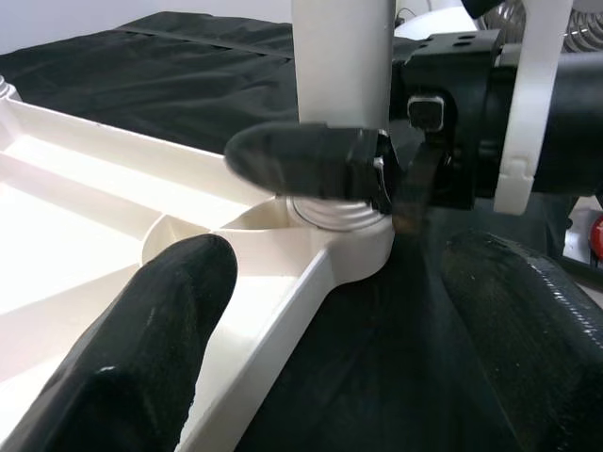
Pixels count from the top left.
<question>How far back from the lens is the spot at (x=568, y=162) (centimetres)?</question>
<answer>11.2 cm, roughly.</answer>
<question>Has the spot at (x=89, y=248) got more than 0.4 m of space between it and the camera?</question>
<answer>No</answer>
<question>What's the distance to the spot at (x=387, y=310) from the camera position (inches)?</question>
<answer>Approximately 7.1 in.</answer>
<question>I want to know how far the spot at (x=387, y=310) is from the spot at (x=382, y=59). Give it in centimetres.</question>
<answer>roughly 10.9 cm</answer>
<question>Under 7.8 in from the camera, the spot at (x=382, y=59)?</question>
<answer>Yes</answer>
